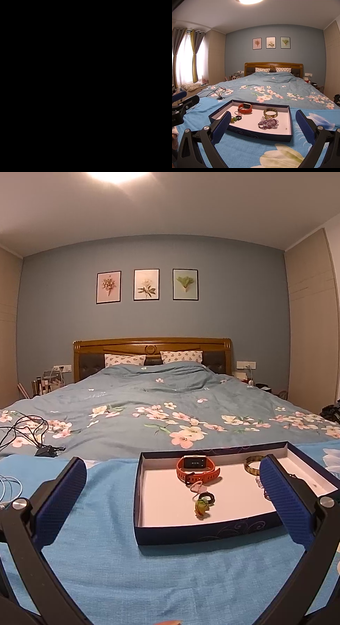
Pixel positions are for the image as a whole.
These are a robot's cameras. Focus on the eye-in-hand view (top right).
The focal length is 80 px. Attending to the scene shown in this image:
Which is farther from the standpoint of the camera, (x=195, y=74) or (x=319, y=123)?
(x=195, y=74)

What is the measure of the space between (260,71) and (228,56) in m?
1.50

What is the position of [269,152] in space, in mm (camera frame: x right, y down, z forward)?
(30, 170, 141)

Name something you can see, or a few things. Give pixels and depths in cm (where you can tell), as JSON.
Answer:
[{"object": "orange smartwatch", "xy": [245, 109]}, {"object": "dark blue box tray", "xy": [257, 134], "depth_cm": 18.6}, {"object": "green charm", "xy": [233, 120]}, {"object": "purple bead bracelet", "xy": [268, 123]}, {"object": "gold bangle", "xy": [270, 112]}]

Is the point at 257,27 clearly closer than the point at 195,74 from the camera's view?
No

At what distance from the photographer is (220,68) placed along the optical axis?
9.026 ft

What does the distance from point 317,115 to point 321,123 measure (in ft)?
0.21

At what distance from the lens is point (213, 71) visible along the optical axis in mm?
2411

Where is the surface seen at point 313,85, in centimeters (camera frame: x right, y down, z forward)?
(165.5, 1.6, 187.9)

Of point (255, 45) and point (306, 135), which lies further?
point (255, 45)

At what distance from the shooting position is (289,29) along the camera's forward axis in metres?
1.92

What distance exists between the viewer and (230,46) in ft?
8.89

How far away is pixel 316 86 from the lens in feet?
6.07

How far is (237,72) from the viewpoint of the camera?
2.75 meters

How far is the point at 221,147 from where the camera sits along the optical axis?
0.15 m

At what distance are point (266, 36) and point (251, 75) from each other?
4.559 ft

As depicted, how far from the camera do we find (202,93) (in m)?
0.87

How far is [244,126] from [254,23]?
282.2 cm
